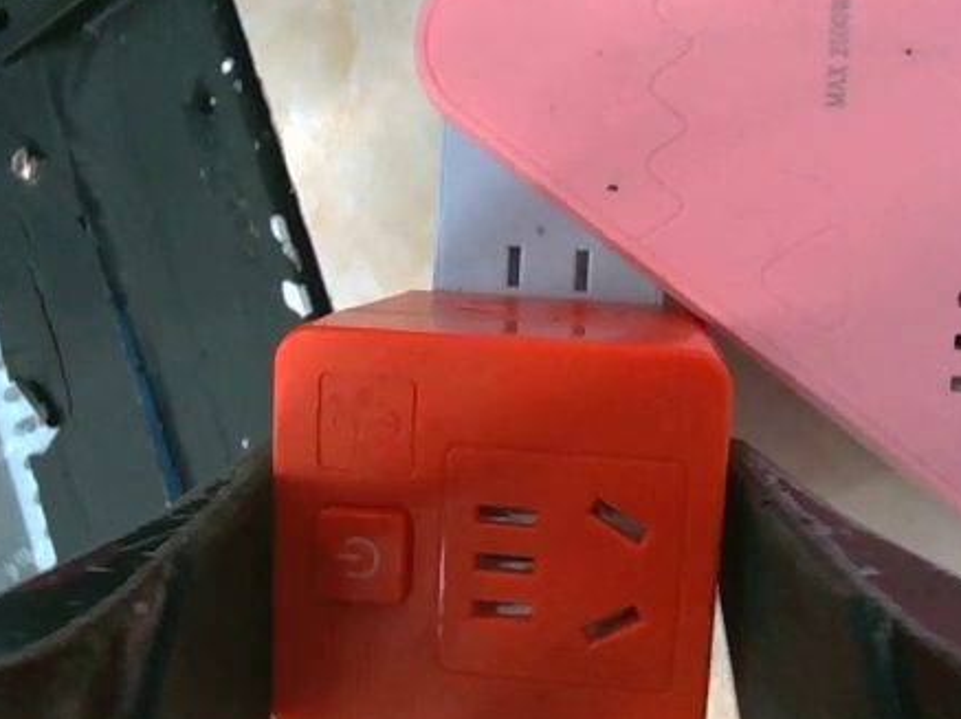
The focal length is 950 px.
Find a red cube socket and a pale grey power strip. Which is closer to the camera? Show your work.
Red cube socket: pixel (502, 425), depth ≈ 11.8 cm
Pale grey power strip: pixel (515, 247), depth ≈ 17.7 cm
Comparison: 11.8 < 17.7
Closer to the camera: red cube socket
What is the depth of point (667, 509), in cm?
11.7
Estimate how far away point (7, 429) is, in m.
0.29
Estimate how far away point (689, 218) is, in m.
0.14
